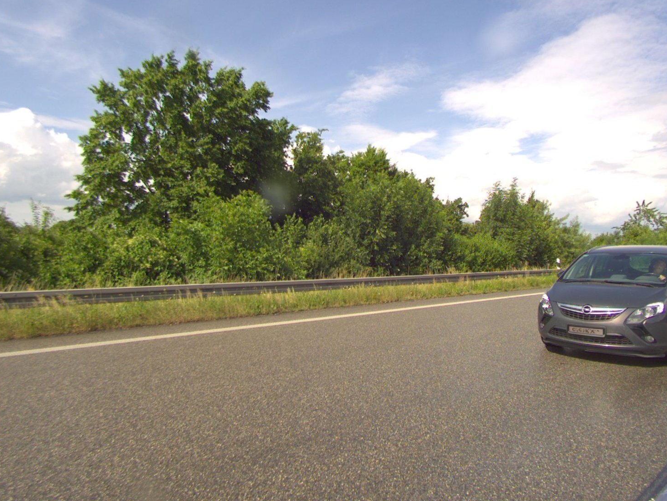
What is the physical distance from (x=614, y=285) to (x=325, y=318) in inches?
227

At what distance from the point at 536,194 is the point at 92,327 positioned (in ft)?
121

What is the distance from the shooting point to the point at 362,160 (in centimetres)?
2856

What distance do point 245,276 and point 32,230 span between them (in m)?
6.66

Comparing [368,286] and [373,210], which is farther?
[373,210]

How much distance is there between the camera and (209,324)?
932 cm

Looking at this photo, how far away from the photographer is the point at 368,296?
1391 centimetres

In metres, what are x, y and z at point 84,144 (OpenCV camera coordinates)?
(-10.51, -4.27, 19.00)

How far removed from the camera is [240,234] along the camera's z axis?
15006mm

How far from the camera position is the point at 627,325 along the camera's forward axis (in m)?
6.04

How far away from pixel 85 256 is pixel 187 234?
2815 millimetres

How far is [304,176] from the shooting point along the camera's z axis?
931 inches

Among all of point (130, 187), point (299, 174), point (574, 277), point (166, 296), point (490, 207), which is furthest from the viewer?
point (490, 207)

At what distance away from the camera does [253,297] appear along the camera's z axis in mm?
11396

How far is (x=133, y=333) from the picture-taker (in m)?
8.28

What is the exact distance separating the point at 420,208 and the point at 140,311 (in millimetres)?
16000

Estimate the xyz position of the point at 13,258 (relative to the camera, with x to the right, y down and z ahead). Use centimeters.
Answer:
(-826, 18, 1158)

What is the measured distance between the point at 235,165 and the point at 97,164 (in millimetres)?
5616

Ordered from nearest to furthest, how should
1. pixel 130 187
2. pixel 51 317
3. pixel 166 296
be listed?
pixel 51 317 < pixel 166 296 < pixel 130 187

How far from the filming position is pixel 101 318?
879 cm

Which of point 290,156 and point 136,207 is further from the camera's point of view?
point 290,156

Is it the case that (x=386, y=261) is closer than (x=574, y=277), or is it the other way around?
(x=574, y=277)

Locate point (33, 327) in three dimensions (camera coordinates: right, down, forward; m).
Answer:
(-5.34, 1.31, 7.98)
